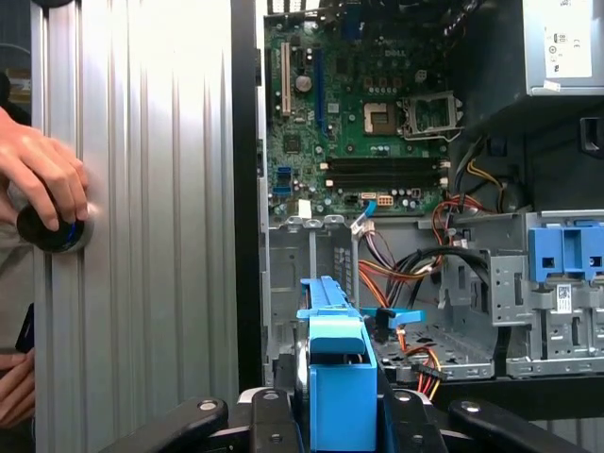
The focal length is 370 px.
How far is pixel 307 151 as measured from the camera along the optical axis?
46.0 centimetres

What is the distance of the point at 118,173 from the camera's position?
0.47 metres

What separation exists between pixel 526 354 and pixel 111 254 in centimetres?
46.3

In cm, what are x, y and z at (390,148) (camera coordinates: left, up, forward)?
(-11.0, 10.3, 46.6)

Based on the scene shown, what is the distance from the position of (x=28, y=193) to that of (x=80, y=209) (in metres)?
0.06

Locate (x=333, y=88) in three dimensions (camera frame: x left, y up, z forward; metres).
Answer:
(-0.039, 0.178, 0.464)

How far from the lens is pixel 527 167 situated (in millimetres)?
478

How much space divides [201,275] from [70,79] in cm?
29.7

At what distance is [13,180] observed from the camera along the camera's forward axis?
1.267ft

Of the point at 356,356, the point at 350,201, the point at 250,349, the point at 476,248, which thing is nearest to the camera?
the point at 356,356

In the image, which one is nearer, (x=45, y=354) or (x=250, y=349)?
(x=250, y=349)

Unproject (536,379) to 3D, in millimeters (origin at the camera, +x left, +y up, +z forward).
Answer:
(-196, -124, 308)

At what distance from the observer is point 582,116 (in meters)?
0.38

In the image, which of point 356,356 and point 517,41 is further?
point 517,41

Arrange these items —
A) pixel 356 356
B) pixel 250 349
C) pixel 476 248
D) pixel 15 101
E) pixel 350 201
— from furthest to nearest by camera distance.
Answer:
pixel 15 101, pixel 350 201, pixel 476 248, pixel 250 349, pixel 356 356

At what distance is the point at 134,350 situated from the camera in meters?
0.46

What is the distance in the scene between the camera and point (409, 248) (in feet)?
1.57

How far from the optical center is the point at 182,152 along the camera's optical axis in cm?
47.1

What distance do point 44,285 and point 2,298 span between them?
273mm

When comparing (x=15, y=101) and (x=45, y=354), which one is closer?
(x=45, y=354)

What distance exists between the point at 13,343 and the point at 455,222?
71.0 centimetres

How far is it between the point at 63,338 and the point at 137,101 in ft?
1.01

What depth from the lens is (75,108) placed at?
0.47 metres
